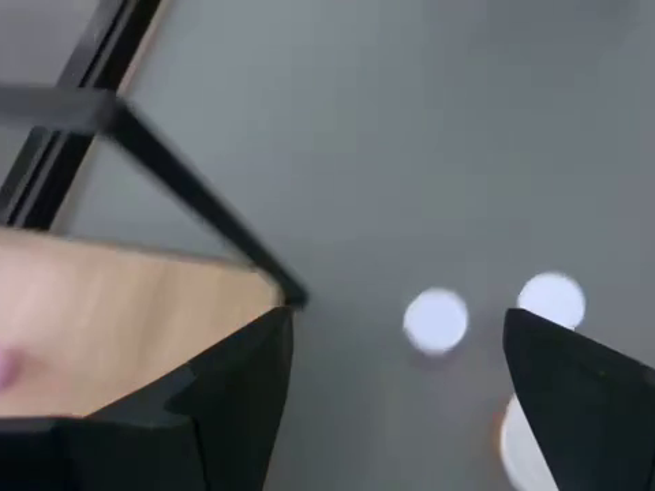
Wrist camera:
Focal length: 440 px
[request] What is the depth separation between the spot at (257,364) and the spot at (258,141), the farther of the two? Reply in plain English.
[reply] Subtracting the depth of the spot at (257,364) from that of the spot at (258,141) gives 0.249 metres.
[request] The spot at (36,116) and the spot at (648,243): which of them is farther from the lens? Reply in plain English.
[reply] Between the spot at (36,116) and the spot at (648,243), the greater distance from the camera belongs to the spot at (648,243).
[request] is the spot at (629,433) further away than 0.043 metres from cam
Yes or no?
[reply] yes
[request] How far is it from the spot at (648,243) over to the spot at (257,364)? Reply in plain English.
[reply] Taking depth into account, the spot at (648,243) and the spot at (257,364) are 0.254 metres apart.
